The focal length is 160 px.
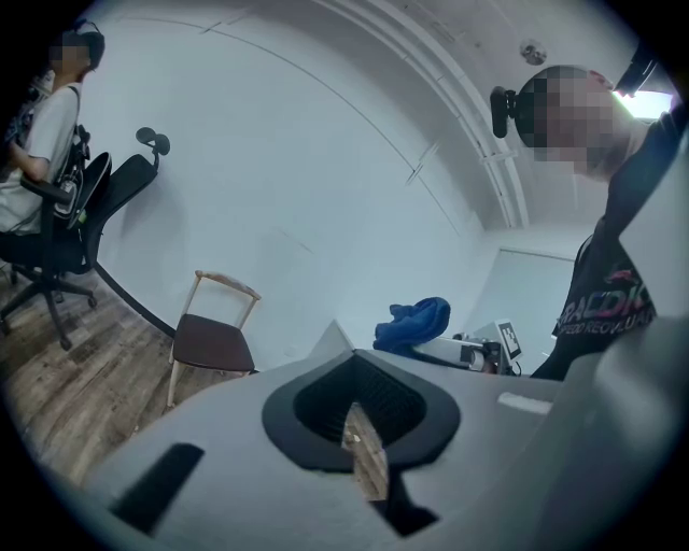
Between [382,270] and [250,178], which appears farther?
[382,270]

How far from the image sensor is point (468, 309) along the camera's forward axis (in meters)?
1.555

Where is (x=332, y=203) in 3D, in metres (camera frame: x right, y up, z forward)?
(-0.111, 0.485, 1.059)

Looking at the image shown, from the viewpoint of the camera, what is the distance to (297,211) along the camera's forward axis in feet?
3.234

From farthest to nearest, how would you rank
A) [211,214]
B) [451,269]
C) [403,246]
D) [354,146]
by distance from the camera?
[451,269]
[403,246]
[354,146]
[211,214]

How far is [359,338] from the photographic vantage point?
1.222 meters

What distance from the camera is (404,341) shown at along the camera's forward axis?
0.151m

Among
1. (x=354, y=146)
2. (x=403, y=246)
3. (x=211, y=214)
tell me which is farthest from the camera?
(x=403, y=246)

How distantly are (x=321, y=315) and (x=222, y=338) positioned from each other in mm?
669

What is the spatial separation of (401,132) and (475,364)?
171.8cm

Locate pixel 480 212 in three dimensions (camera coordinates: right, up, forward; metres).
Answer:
(1.760, 0.825, 1.734)

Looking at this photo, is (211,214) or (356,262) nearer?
(211,214)

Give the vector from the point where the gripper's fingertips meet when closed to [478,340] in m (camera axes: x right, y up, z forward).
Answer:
(0.171, -0.038, 0.070)

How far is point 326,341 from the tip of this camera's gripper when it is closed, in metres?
1.245

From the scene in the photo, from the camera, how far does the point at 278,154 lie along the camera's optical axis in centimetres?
86.1

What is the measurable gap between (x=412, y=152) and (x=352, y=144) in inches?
23.85

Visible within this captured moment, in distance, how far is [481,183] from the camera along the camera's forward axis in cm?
168.1

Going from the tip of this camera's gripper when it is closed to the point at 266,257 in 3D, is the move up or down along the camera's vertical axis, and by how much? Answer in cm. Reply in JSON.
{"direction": "up", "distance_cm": 16.0}

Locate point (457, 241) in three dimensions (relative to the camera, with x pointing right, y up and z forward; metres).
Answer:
(1.216, 0.368, 1.605)

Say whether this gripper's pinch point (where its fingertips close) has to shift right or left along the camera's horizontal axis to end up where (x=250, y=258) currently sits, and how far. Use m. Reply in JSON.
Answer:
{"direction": "left", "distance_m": 0.627}

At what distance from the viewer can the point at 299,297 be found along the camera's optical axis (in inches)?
43.18

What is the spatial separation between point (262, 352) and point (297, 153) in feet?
4.689

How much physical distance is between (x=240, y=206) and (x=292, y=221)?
340 millimetres

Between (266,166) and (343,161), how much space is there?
530 millimetres

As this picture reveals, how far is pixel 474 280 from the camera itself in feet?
5.479

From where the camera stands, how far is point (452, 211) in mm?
1513
